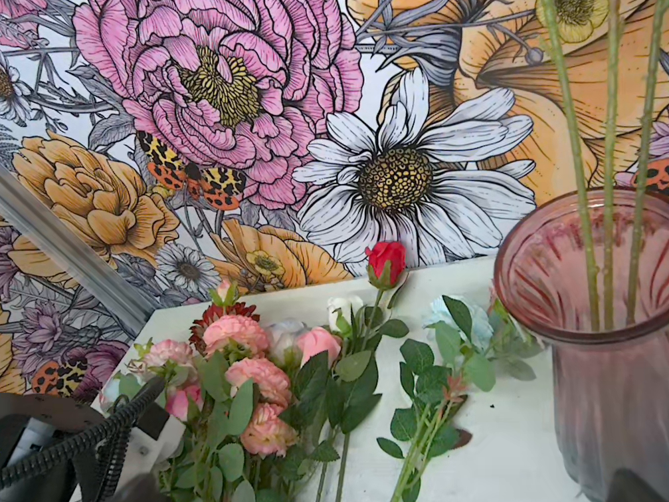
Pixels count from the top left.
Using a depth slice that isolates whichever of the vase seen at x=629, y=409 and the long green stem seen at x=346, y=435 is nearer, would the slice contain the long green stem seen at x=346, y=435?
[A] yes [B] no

B

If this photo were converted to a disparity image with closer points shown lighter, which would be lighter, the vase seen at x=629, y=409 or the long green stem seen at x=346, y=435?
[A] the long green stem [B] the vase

B

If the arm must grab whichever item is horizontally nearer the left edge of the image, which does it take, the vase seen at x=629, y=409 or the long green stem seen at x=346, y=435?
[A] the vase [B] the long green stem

B

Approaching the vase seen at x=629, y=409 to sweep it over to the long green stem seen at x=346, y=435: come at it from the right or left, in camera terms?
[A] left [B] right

B

